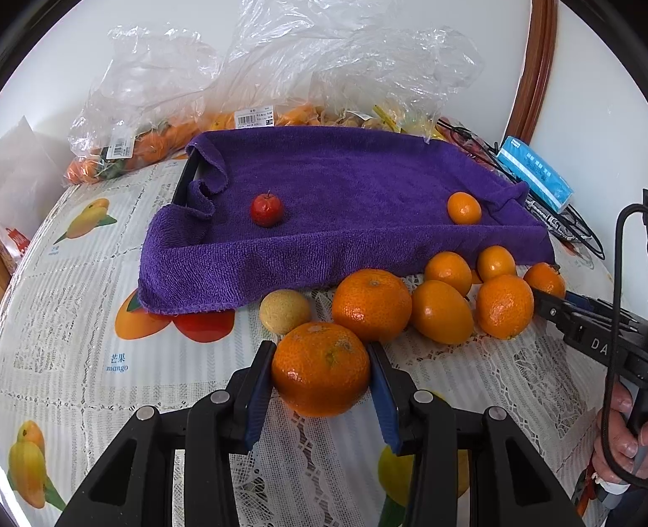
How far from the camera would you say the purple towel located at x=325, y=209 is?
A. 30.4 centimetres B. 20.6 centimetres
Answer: B.
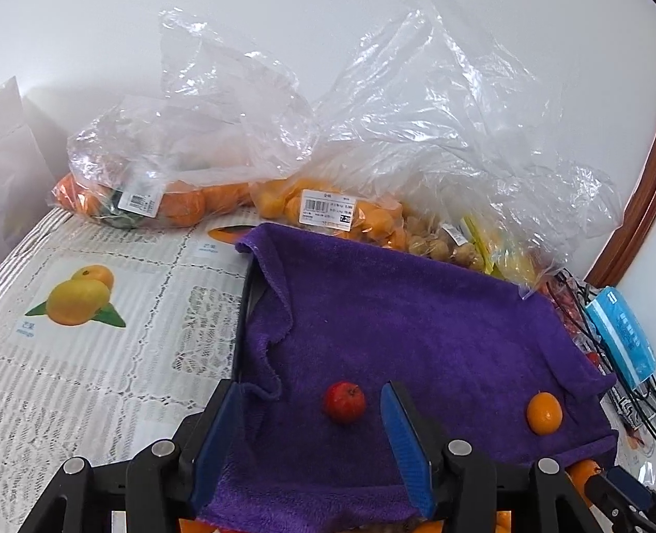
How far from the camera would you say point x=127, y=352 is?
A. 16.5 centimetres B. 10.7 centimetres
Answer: A.
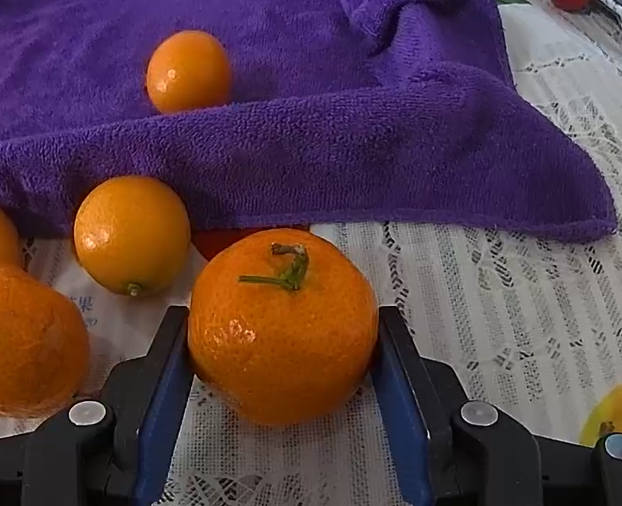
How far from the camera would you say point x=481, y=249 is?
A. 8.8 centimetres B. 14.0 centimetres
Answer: B.
